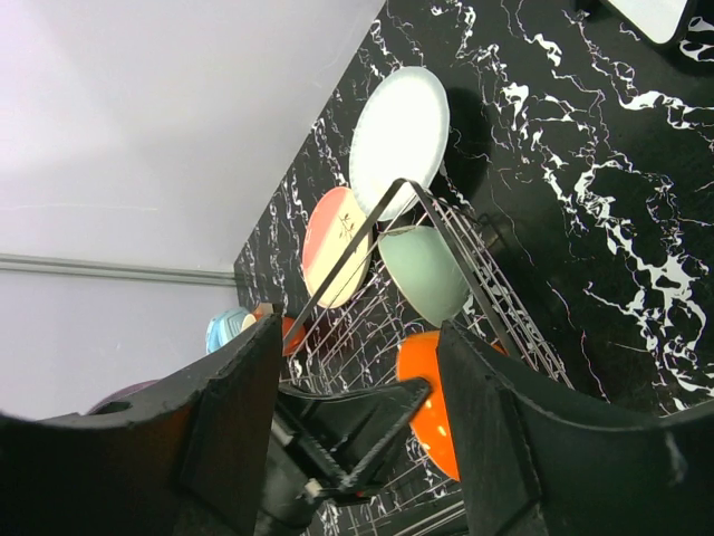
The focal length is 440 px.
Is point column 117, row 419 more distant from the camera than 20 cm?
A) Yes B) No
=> B)
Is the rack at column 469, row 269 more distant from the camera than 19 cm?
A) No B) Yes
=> B)
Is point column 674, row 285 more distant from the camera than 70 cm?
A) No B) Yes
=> A)
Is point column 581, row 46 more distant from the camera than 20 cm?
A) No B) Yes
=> B)
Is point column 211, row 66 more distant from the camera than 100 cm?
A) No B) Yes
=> A)
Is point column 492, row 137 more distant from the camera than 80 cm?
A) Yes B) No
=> B)
